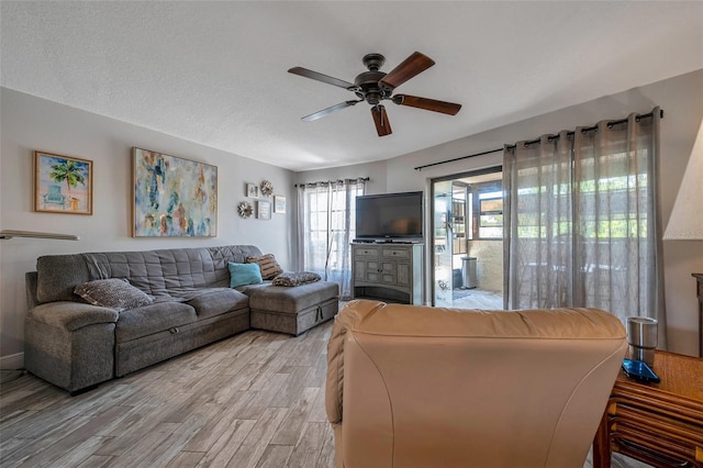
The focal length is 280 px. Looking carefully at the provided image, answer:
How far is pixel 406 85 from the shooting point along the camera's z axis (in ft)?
7.84

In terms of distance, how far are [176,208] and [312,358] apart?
2.62 metres

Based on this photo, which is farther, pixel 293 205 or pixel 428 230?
pixel 293 205

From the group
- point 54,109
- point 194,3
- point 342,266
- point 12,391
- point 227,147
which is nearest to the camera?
point 194,3

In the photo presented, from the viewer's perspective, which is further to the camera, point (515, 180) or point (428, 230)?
point (428, 230)

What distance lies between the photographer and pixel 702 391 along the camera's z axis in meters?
1.00

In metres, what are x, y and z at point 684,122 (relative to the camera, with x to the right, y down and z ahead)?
(2.57, -0.86, 2.18)

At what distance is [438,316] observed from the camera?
2.40 ft

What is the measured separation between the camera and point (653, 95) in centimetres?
232

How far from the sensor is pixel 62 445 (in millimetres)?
1576

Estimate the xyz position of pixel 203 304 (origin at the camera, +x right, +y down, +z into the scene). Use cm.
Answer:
(-151, 72, 288)

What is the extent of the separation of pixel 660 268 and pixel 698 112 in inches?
47.5

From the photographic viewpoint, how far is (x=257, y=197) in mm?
4887

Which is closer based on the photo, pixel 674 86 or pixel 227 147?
pixel 674 86

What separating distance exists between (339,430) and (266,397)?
1.34 meters

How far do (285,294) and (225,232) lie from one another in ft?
5.84

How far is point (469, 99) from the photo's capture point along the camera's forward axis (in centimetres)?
263

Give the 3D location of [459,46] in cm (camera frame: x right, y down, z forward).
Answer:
(73, -126, 190)

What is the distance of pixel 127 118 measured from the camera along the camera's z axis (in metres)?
3.08

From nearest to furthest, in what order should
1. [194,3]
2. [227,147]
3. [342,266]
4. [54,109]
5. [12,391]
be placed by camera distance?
[194,3]
[12,391]
[54,109]
[227,147]
[342,266]

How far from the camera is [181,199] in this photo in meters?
3.72

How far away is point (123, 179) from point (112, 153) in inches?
11.4

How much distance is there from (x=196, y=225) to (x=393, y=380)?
12.8ft
